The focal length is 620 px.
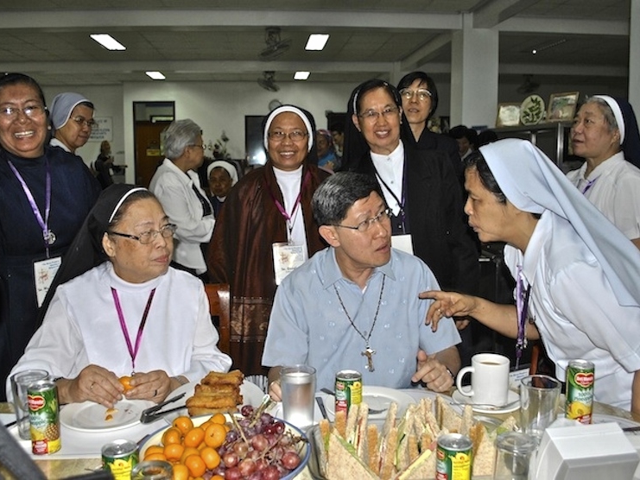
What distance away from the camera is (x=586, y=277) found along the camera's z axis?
6.39 feet

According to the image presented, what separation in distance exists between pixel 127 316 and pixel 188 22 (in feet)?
28.3

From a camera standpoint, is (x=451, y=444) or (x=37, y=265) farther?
(x=37, y=265)

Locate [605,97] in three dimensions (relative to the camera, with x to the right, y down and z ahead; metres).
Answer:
(1.83, -0.92, 3.97)

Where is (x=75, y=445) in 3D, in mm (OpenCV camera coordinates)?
(-658, 552, 1675)

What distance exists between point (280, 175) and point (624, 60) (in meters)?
14.1

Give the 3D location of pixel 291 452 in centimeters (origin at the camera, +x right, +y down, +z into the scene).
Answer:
(-6, 47, 138)

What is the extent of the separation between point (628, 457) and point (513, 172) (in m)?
1.09

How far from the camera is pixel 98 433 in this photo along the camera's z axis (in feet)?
5.68

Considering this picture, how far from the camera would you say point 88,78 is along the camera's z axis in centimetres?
1739

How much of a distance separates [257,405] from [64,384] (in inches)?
26.4

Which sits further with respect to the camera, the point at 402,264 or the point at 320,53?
the point at 320,53

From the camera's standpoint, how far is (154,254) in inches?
91.2

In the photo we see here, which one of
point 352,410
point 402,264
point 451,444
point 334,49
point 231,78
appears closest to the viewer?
point 451,444

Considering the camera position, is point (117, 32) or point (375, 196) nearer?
point (375, 196)

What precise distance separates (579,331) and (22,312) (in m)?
2.52

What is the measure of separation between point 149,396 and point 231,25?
9.08 meters

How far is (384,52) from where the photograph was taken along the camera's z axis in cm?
1366

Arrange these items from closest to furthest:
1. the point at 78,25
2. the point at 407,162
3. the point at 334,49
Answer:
the point at 407,162, the point at 78,25, the point at 334,49

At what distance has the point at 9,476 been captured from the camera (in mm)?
568

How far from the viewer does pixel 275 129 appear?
3.56 metres

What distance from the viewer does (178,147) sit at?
527 centimetres

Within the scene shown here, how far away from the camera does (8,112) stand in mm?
3041
